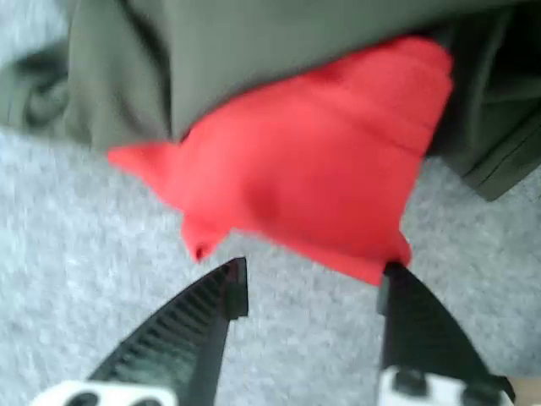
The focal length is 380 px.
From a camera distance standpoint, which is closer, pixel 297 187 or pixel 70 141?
pixel 297 187

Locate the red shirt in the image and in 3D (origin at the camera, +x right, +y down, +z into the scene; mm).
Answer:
(312,178), at (13, -8, 117)

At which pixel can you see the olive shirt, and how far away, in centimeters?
(254, 52), 10.6 centimeters

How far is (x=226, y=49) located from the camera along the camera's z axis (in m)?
0.110

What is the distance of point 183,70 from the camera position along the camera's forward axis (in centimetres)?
12.7

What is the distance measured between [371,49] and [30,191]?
0.647 ft

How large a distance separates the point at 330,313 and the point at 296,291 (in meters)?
0.023

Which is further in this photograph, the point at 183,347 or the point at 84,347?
the point at 84,347

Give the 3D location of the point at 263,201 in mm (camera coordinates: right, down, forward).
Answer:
(-2, -1, 127)

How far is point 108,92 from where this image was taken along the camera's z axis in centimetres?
14.5

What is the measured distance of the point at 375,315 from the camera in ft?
0.675

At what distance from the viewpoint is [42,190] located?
210mm

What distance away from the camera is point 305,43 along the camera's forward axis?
0.324 ft

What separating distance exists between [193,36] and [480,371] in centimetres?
11.6

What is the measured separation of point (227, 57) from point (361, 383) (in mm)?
192

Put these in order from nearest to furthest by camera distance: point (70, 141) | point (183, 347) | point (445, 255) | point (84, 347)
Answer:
point (183, 347) < point (70, 141) < point (445, 255) < point (84, 347)

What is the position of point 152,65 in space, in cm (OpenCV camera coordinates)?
(-4.4, -5.2, 14.5)

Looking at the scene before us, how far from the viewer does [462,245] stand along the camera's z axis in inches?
7.44

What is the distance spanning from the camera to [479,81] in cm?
10.2
